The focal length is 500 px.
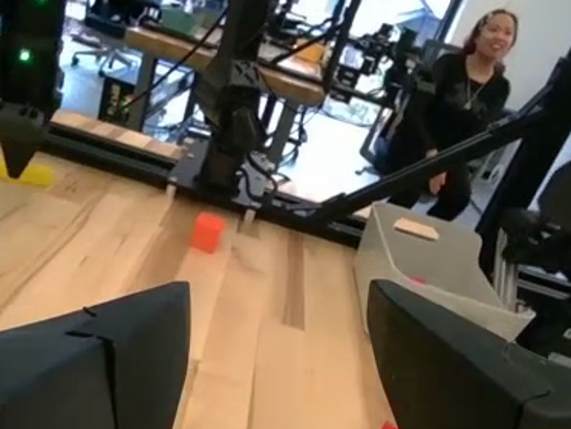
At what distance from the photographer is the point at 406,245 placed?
64.7 cm

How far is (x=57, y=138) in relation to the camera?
65.0 cm

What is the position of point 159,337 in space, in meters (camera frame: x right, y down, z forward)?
(-0.021, 0.020, 0.080)

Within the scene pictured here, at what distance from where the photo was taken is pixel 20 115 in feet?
1.457

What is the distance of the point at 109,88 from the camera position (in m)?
2.487

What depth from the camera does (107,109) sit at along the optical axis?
2488 mm

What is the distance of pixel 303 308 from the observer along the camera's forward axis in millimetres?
512

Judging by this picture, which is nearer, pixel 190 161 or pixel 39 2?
pixel 39 2

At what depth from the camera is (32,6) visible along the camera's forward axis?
0.433 m

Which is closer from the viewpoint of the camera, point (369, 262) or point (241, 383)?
point (241, 383)

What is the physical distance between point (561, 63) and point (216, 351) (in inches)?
20.33

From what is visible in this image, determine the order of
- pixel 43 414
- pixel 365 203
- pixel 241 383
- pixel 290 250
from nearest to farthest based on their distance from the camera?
pixel 43 414, pixel 241 383, pixel 290 250, pixel 365 203

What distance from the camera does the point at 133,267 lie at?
0.476 m

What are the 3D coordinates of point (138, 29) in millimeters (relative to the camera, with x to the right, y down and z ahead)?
(-562, -704, 1844)

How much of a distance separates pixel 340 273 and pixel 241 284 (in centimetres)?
14.8

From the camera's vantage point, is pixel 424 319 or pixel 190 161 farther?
pixel 190 161

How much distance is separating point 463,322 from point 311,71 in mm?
2188

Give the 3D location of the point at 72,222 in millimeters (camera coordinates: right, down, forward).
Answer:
(-228, 9, 509)

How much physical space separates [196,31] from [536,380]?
7.073 feet

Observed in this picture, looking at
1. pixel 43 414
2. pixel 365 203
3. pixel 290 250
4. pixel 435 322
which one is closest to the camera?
pixel 43 414

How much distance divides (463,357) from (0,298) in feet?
1.301

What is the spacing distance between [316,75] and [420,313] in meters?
2.108

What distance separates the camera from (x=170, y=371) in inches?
3.32
